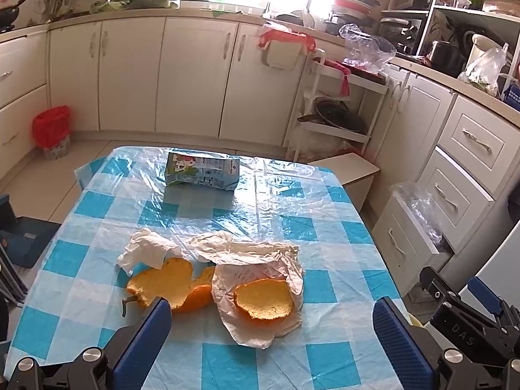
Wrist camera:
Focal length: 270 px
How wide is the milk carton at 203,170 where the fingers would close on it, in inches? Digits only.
2.2
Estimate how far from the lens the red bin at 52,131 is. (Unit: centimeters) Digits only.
99.0
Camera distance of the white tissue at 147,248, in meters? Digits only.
0.269
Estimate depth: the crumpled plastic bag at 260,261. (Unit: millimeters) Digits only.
315
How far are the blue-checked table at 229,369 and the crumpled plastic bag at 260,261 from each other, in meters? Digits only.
0.132
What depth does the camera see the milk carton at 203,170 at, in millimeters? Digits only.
415
